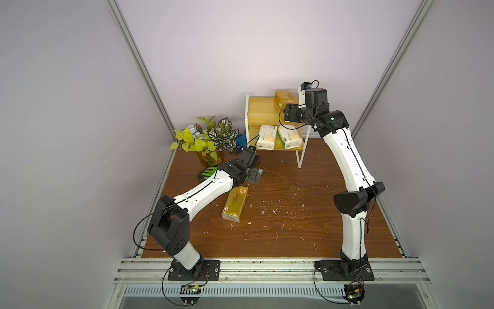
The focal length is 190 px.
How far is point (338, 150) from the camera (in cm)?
53.8
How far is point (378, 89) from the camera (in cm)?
98.1
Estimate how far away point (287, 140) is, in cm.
91.6
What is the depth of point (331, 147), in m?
0.560
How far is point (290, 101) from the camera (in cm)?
77.4
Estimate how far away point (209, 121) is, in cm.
99.9
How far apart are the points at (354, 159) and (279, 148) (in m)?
0.461
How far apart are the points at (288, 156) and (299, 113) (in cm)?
47.7
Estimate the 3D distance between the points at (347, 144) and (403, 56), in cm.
65.9
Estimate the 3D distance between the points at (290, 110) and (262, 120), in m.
0.160
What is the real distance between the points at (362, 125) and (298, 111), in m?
0.684
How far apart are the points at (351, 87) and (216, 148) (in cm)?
78.0
